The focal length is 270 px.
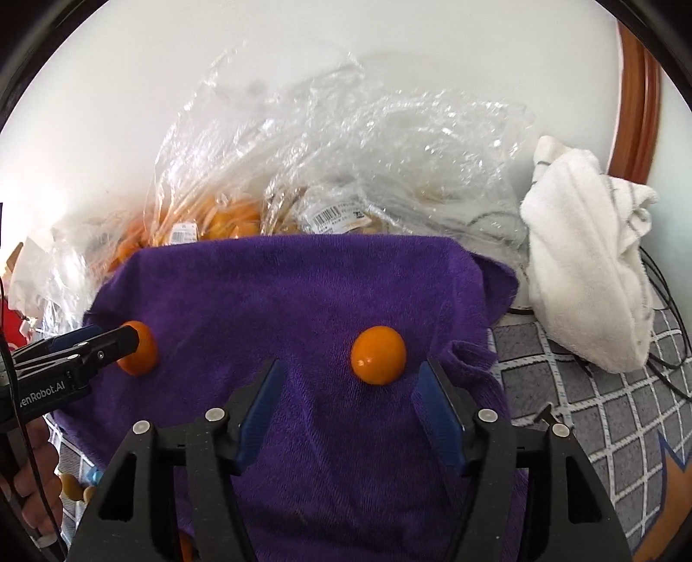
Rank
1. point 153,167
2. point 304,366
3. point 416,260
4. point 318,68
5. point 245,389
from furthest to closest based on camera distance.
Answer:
point 153,167 > point 318,68 > point 416,260 > point 304,366 > point 245,389

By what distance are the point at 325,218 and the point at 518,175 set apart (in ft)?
0.794

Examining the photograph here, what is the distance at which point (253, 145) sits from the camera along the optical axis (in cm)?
24.4

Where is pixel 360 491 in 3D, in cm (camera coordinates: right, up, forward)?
(0.5, -10.0, 10.9)

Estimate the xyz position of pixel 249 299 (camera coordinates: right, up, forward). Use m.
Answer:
(-0.082, -0.004, 0.205)

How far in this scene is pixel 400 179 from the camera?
238mm

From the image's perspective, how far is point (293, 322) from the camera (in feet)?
0.612

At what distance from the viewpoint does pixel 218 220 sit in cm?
24.6

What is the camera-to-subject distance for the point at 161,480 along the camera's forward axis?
47mm

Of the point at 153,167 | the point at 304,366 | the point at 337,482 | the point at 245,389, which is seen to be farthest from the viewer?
the point at 153,167

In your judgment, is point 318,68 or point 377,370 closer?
point 377,370

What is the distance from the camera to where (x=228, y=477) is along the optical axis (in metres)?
0.052

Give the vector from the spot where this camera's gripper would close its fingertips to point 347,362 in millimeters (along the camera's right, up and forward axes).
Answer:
(-3, -5, 32)

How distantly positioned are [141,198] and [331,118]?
33.0 cm

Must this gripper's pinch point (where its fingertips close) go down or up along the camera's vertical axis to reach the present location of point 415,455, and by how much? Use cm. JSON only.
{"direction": "down", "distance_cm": 4.8}

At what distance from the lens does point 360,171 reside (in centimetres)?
23.2

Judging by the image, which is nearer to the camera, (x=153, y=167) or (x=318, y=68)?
(x=318, y=68)

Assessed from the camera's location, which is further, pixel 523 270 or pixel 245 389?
pixel 523 270

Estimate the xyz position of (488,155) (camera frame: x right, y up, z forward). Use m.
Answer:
(0.135, 0.136, 0.210)

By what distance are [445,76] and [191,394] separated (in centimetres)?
38.8

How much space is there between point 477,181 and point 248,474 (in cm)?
31.0

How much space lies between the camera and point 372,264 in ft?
0.640

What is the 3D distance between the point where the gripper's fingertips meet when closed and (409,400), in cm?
4.1

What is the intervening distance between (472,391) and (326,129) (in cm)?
25.8

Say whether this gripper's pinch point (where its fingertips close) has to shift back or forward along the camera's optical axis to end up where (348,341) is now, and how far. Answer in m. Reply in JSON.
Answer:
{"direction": "forward", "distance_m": 0.042}

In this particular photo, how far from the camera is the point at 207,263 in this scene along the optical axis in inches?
8.46

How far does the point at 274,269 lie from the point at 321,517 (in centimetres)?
18.0
